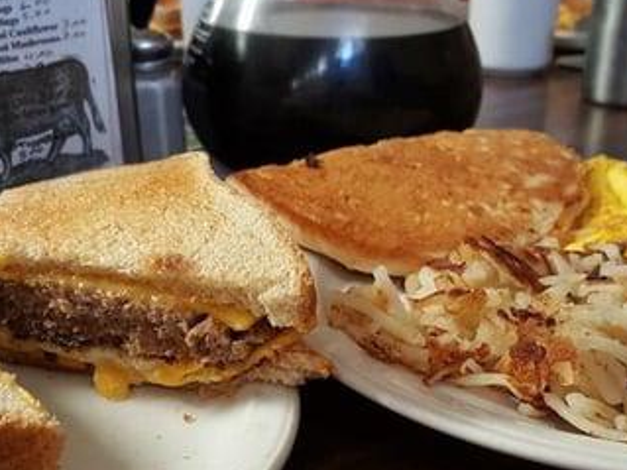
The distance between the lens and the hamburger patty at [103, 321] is 49cm.
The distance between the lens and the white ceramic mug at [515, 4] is 93cm.
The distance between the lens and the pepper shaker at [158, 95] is 65cm.
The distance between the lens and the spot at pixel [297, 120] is 64cm.
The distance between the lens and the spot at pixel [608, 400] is 44cm.
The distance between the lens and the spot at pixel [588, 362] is 45cm.
